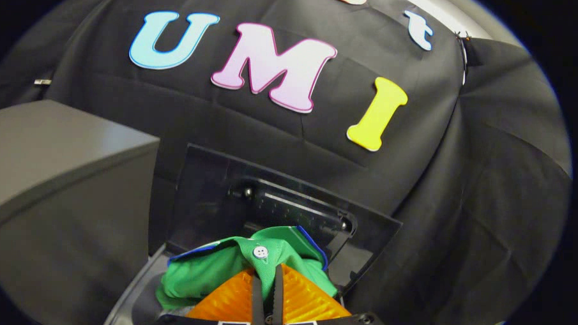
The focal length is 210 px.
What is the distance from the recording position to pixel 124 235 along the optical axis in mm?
222

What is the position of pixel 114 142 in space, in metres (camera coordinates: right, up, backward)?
(-0.213, 0.036, -0.191)

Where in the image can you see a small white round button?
[260, 252]

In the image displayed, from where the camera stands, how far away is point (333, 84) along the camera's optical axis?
2.186 ft

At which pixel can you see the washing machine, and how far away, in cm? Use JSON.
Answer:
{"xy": [132, 314], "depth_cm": 15.9}

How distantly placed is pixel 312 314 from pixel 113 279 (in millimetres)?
326

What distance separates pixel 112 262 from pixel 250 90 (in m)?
0.64

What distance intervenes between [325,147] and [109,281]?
72.2 centimetres

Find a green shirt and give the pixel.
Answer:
(215, 269)

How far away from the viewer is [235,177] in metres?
0.29

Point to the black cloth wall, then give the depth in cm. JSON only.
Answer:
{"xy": [432, 167], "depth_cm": 75.9}

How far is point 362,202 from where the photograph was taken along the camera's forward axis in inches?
30.91

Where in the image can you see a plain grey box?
(49, 161)

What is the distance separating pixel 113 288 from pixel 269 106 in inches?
27.05

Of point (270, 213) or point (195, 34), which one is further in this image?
point (195, 34)

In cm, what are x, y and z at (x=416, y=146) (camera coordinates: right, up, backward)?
(53.2, 8.9, -75.3)

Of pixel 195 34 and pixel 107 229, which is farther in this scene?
pixel 195 34

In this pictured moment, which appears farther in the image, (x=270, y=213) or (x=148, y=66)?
(x=148, y=66)

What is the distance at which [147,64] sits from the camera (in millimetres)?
563

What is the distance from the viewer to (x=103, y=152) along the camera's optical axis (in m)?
0.16

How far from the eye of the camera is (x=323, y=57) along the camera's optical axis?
0.64 meters

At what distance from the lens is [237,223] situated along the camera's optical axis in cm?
30.6
